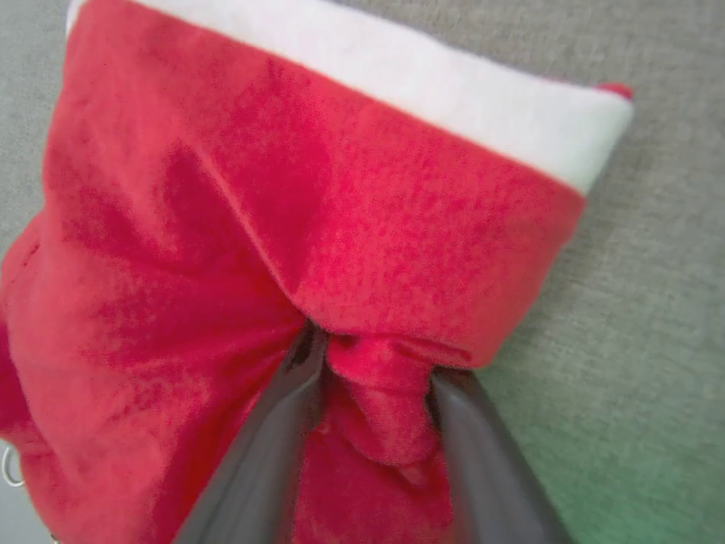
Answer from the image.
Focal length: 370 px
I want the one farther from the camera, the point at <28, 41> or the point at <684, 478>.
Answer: The point at <28, 41>
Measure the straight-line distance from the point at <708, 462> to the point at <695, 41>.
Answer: 0.088 m
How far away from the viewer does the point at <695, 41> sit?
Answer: 0.074 m
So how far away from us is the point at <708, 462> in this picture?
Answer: 0.070 m
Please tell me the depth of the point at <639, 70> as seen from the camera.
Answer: 0.078 m
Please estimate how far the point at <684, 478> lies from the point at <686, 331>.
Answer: 0.030 m
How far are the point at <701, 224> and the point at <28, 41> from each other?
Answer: 0.267 m
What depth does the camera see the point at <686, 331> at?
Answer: 0.073 m
